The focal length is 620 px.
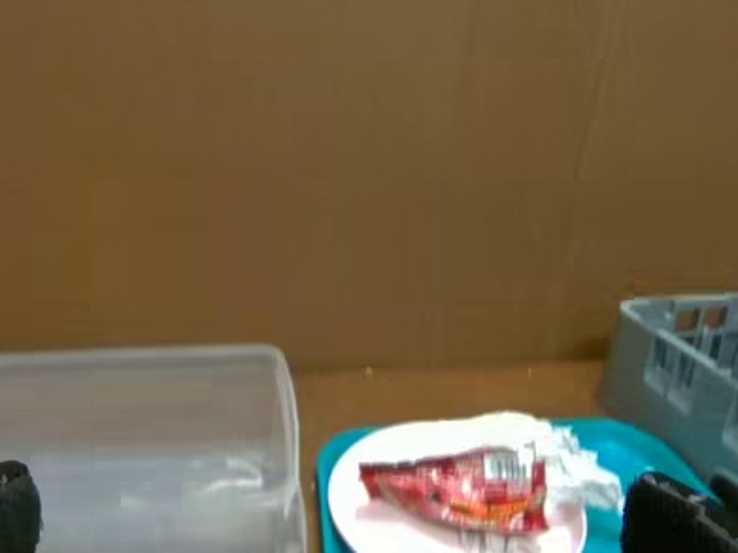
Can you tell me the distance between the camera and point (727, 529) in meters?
0.076

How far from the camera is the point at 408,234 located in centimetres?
64.3

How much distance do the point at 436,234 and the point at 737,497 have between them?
34.3cm

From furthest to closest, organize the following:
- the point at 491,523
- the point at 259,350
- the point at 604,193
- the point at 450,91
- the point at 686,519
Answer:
1. the point at 604,193
2. the point at 450,91
3. the point at 259,350
4. the point at 491,523
5. the point at 686,519

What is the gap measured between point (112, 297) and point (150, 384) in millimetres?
173

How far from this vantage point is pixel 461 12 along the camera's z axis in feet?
1.875

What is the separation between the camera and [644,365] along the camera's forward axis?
588 millimetres

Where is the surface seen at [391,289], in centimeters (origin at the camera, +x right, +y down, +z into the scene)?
(2.3, 1.4, 66.2)

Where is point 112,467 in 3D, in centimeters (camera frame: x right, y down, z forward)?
(-21.3, 15.8, 49.4)

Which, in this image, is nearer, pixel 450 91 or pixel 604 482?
pixel 604 482

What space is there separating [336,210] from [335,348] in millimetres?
156

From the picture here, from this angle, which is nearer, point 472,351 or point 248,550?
point 248,550

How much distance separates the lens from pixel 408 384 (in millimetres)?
661

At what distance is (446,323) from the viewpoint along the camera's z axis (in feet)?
2.257

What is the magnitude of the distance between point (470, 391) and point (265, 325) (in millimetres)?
228

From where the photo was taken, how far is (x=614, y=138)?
0.645 m

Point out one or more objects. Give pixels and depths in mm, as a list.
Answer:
- brown cardboard wall [297, 148]: 591 mm
- wrapper [465, 487]: 443 mm

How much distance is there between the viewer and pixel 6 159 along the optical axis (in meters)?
0.557
